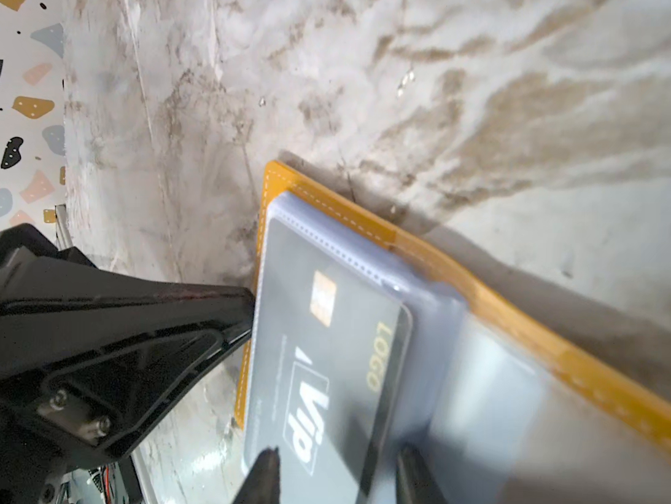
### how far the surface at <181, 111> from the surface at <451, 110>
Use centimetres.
roughly 15.2cm

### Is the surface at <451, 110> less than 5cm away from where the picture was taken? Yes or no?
no

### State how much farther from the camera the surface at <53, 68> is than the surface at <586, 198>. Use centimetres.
roughly 42.2cm

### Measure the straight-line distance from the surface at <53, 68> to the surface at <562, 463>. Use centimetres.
roughly 61.2cm

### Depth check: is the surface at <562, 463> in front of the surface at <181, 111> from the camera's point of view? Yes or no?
yes

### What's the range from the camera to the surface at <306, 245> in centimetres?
roughly 10.5cm

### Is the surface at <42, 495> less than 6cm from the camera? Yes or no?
no

